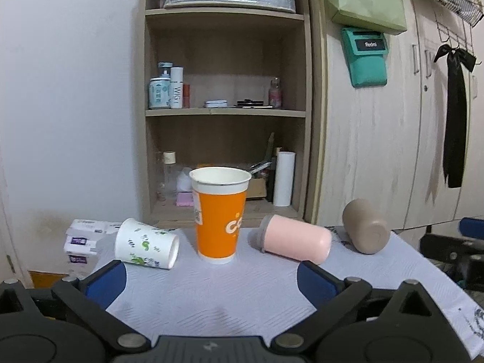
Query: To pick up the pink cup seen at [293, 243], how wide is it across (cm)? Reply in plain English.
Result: The pink cup seen at [293, 243] measures 6.2 cm across.
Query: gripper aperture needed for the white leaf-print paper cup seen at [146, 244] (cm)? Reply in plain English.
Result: Width-wise, the white leaf-print paper cup seen at [146, 244] comes in at 5.9 cm.
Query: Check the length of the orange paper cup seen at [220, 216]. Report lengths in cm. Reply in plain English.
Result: At its longest, the orange paper cup seen at [220, 216] measures roughly 14.2 cm.
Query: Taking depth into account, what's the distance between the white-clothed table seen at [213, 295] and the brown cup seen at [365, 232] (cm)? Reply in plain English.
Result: In the real scene, the white-clothed table seen at [213, 295] and the brown cup seen at [365, 232] are separated by 27.7 cm, point to point.
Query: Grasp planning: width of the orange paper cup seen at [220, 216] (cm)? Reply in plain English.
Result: The orange paper cup seen at [220, 216] is approximately 7.1 cm in width.
